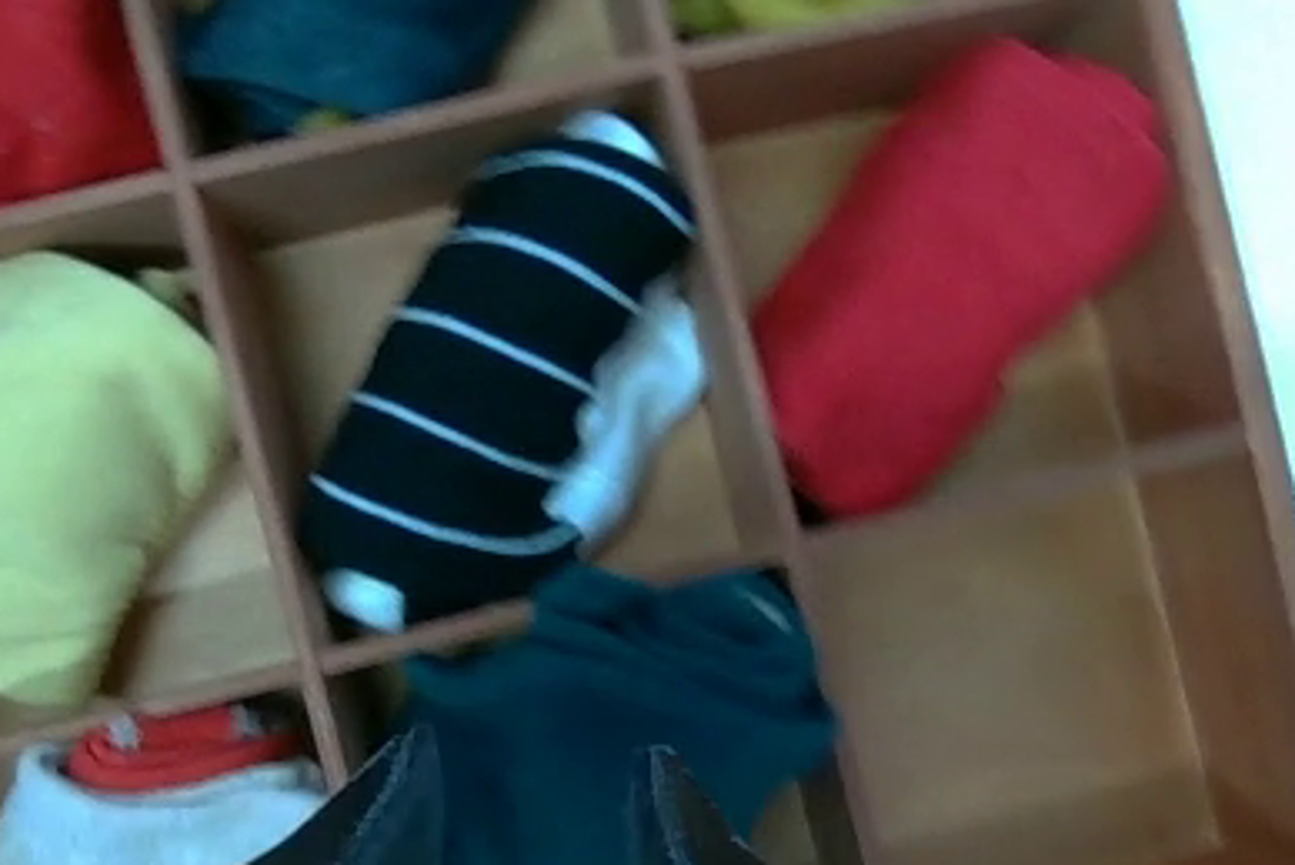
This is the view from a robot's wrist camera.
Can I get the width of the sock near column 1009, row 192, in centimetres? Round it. about 4 cm
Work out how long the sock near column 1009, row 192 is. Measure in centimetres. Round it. about 9 cm
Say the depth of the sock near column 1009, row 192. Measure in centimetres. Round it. about 22 cm
